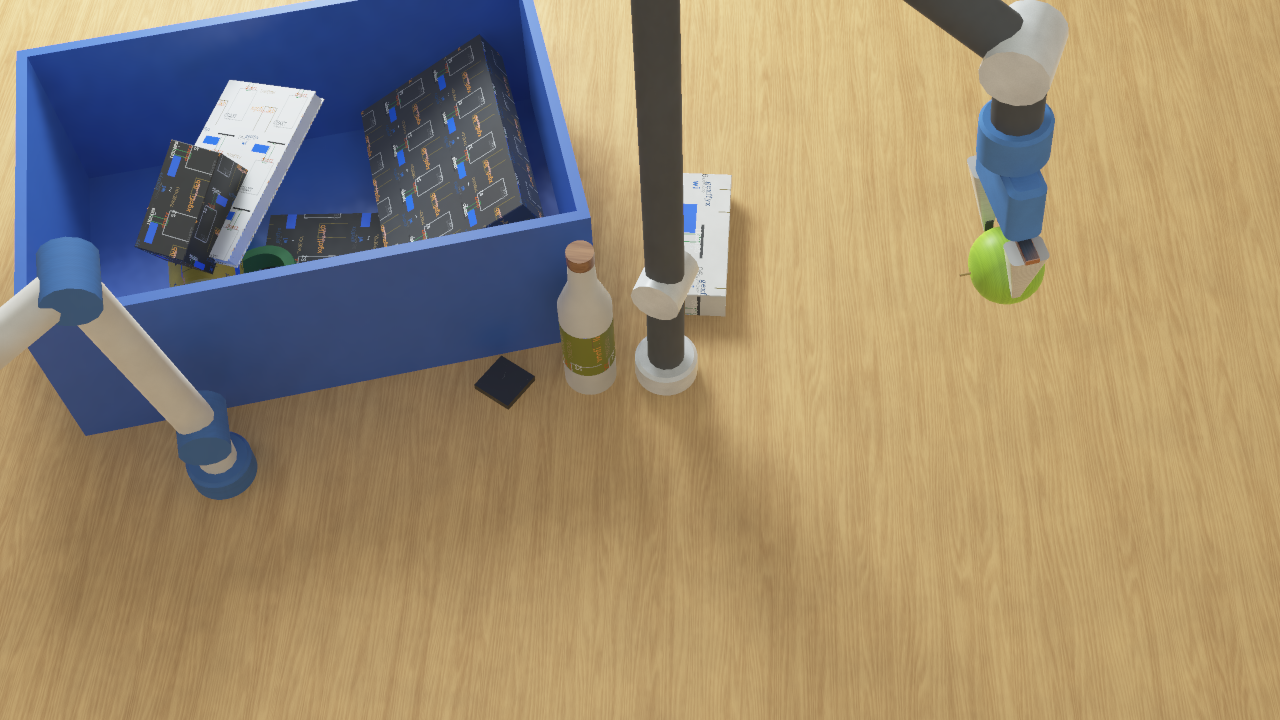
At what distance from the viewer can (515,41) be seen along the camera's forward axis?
1.880 meters

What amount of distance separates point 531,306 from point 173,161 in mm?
419

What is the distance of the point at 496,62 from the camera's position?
6.087 feet

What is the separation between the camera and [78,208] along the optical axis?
1.828m

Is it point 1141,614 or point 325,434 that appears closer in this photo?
point 1141,614

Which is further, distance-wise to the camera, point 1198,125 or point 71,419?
point 1198,125

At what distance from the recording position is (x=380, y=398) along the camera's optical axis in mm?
1723

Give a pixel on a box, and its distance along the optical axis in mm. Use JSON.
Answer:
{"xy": [450, 150], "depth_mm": 1783}

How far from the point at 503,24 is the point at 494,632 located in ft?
2.491

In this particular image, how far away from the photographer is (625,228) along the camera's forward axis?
185.2 cm

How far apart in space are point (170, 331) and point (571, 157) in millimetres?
466

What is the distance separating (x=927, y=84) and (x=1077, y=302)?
382 mm

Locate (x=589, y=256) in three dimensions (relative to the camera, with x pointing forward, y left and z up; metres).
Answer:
(1.539, 0.052, 0.107)

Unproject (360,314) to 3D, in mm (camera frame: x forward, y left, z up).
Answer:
(1631, 305, 50)

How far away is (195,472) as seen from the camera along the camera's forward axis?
1.635 metres

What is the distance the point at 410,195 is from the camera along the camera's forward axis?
1.786 m

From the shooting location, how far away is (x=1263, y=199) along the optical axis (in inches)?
73.01

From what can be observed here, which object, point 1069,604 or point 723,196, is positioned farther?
point 723,196
